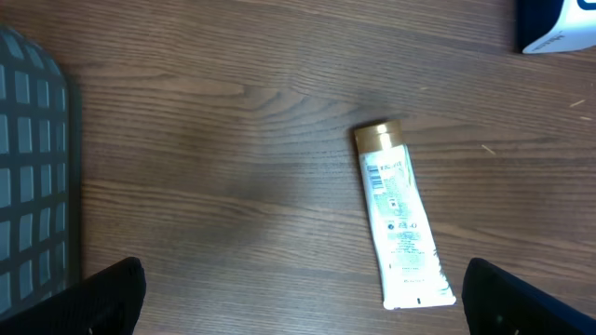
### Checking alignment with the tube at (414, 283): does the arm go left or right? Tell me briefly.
Right, I think.

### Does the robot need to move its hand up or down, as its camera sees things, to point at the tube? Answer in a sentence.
Move down in the image.

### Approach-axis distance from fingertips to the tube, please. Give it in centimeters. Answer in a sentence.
It's 16.1 cm.

